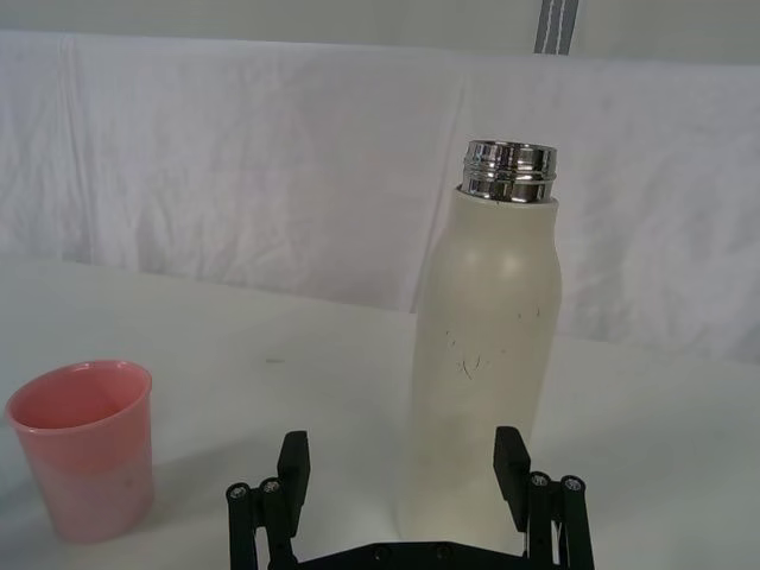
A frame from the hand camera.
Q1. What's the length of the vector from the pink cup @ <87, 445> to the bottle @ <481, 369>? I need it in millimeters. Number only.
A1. 198

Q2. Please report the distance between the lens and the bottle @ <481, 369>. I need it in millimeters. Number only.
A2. 211

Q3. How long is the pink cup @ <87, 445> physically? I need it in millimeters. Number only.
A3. 102

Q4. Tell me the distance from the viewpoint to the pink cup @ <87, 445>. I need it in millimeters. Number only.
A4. 231

